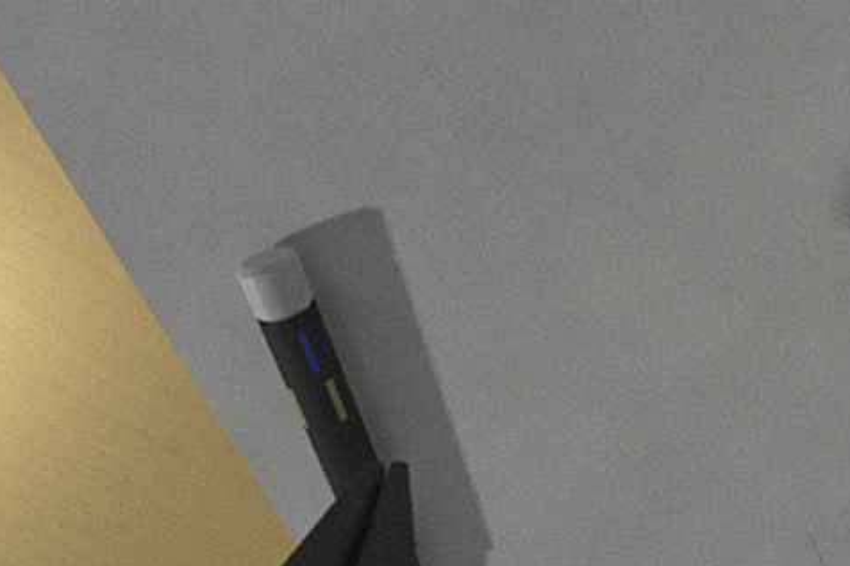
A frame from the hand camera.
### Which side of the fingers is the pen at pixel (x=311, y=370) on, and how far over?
1.8 centimetres to the left

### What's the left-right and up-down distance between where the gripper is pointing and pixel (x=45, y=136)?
5.8 centimetres to the left; 3.8 centimetres up

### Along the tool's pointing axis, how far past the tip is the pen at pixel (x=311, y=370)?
3.1 centimetres

